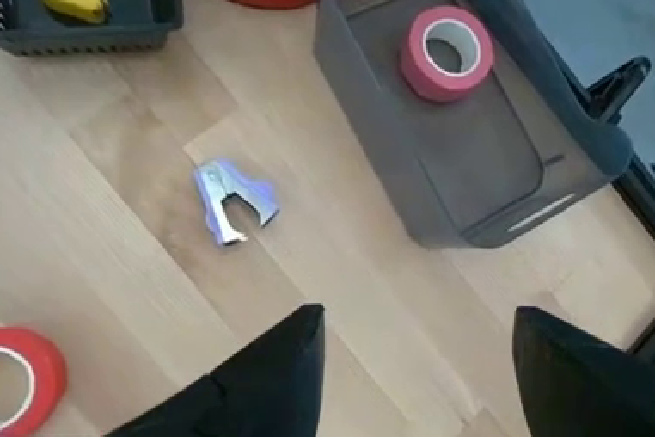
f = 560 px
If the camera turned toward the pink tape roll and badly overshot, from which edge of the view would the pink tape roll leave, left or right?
Left
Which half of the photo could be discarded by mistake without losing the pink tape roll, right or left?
Left
